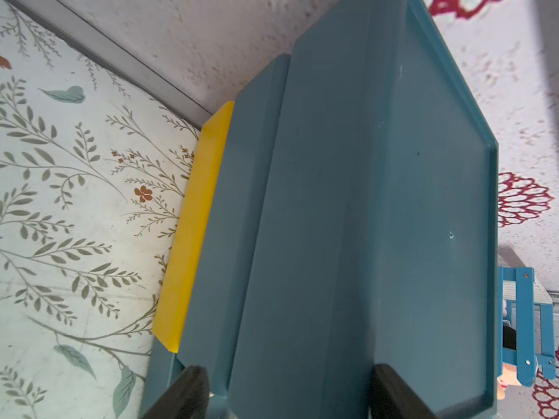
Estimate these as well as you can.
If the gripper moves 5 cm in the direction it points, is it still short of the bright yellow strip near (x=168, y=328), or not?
Yes
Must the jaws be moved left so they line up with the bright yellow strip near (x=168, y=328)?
Yes
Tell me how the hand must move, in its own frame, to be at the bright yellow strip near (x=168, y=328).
Left: 9.9 cm, then down: 6.8 cm, then forward: 8.9 cm
